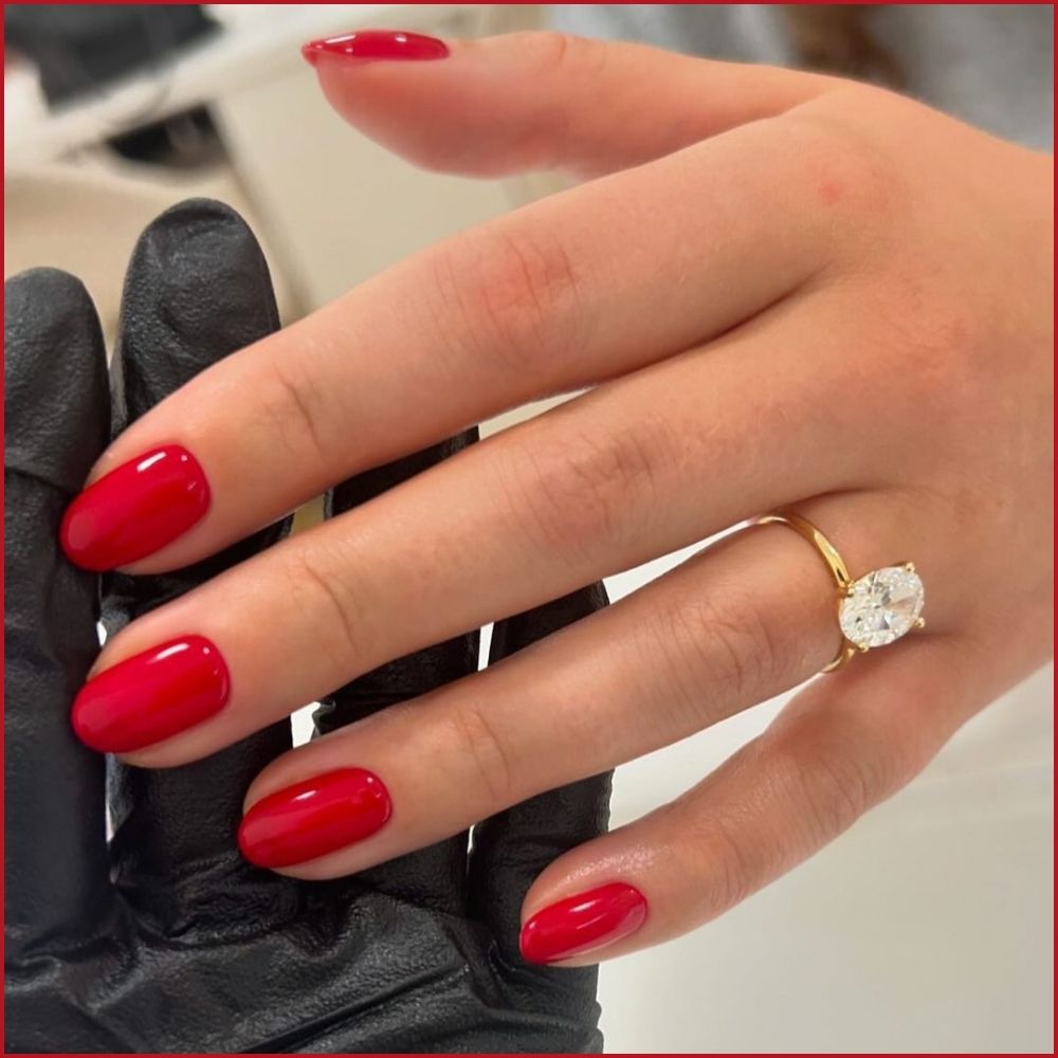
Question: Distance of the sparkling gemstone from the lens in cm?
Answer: 20.3 cm

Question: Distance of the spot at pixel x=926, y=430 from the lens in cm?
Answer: 20.8 cm

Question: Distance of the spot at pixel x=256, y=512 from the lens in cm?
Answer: 18.0 cm

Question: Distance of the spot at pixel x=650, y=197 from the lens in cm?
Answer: 19.7 cm

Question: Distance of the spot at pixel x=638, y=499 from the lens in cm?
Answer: 19.1 cm

